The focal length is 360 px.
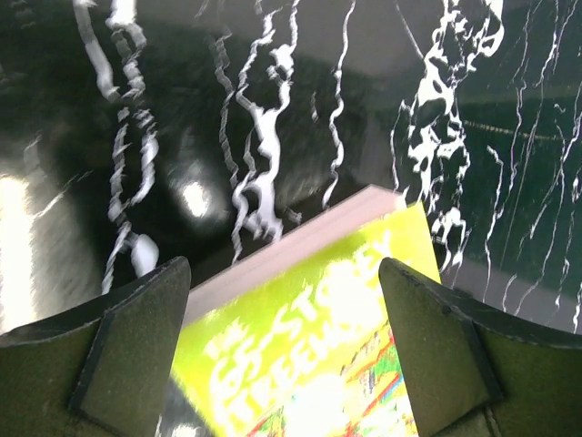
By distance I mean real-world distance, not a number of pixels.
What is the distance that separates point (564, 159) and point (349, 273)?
0.217 m

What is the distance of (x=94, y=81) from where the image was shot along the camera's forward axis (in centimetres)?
13.0

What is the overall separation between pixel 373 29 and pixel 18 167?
0.541 feet

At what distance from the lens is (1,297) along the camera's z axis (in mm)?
133

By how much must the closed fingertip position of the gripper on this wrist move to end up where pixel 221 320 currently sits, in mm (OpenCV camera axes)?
(-28, 22, -2)

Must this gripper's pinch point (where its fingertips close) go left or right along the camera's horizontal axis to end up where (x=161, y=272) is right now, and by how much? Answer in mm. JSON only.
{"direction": "left", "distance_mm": 44}

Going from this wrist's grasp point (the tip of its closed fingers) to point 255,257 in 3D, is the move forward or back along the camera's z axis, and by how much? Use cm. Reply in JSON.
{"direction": "forward", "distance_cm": 2.1}

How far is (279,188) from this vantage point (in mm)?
171

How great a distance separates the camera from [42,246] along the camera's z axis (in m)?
0.135

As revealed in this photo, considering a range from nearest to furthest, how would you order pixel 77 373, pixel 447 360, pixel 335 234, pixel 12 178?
1. pixel 77 373
2. pixel 447 360
3. pixel 12 178
4. pixel 335 234

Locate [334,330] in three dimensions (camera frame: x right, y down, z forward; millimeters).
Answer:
(20, 52, 169)

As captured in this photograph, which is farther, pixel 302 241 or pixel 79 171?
pixel 302 241

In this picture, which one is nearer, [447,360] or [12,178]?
[447,360]

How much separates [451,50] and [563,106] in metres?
0.116

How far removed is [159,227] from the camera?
15.2 cm

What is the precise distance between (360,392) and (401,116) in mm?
150

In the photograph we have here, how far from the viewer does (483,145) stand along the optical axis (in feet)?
0.734

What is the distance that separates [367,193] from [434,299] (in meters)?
0.095

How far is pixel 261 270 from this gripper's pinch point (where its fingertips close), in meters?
0.015

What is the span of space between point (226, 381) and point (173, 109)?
0.118 meters

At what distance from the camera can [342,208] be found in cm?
18.3

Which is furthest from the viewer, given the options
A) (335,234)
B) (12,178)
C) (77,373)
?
(335,234)

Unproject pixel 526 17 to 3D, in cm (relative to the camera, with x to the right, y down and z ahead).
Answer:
(14.4, -12.5, 21.5)

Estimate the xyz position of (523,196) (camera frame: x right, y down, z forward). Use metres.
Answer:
(0.166, -0.019, 0.253)

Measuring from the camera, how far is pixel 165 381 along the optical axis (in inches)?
4.77

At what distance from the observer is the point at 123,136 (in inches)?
5.44
